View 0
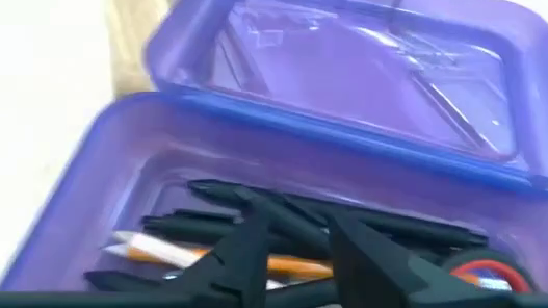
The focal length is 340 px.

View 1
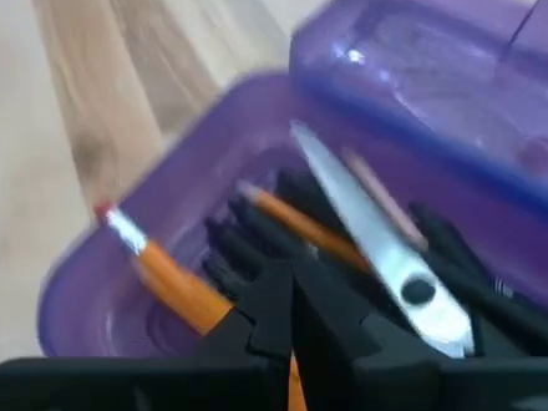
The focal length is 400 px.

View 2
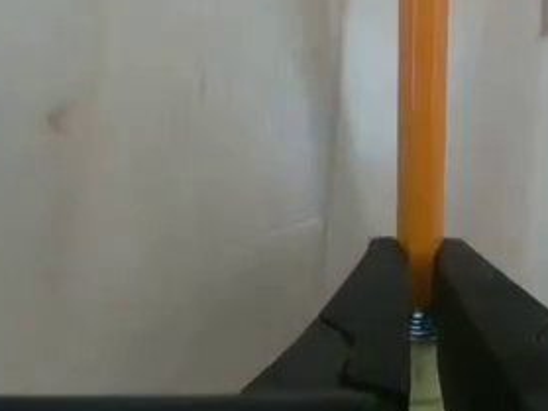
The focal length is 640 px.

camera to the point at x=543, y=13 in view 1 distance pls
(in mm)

about 237 mm

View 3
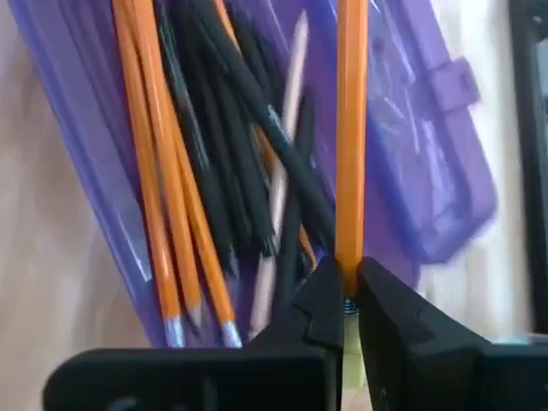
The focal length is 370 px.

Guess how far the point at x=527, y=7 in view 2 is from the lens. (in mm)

about 128 mm

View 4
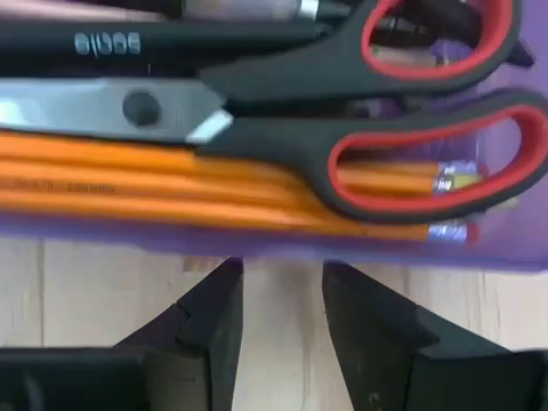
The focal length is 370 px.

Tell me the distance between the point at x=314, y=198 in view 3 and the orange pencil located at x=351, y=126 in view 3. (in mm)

about 98 mm

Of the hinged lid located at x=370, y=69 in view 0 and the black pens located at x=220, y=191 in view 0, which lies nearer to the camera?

the black pens

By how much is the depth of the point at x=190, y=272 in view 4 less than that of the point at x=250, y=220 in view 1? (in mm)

45 mm

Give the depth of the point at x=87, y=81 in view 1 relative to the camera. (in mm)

about 221 mm

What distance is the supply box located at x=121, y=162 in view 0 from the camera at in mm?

about 181 mm

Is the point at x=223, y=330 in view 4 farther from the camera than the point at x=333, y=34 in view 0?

no

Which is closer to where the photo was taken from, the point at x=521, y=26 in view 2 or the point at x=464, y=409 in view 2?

the point at x=464, y=409 in view 2

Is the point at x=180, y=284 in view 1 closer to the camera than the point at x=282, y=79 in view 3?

yes

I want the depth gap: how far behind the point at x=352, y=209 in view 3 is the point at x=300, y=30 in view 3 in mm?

about 104 mm

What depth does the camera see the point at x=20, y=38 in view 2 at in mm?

about 112 mm

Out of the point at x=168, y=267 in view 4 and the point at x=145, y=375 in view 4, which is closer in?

the point at x=145, y=375 in view 4

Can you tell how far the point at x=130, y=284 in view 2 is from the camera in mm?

about 118 mm

